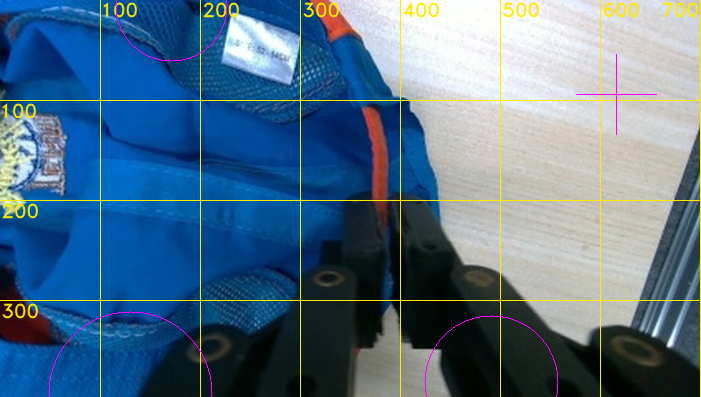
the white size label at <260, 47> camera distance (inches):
4.5
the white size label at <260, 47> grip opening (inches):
0.9
